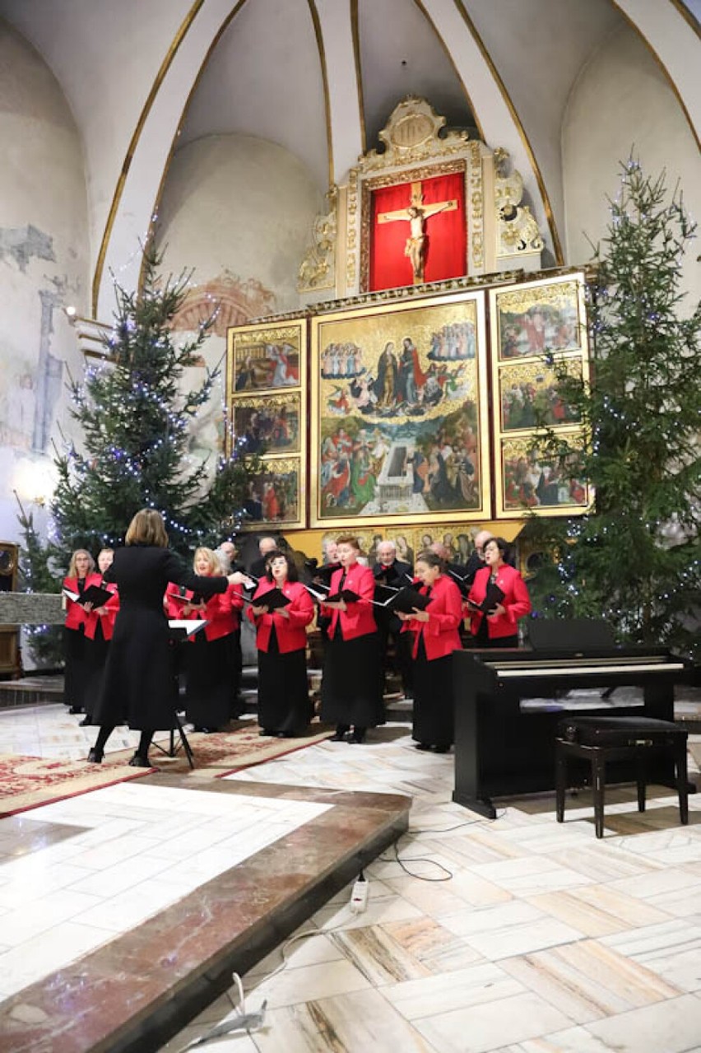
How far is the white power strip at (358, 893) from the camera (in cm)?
329.7
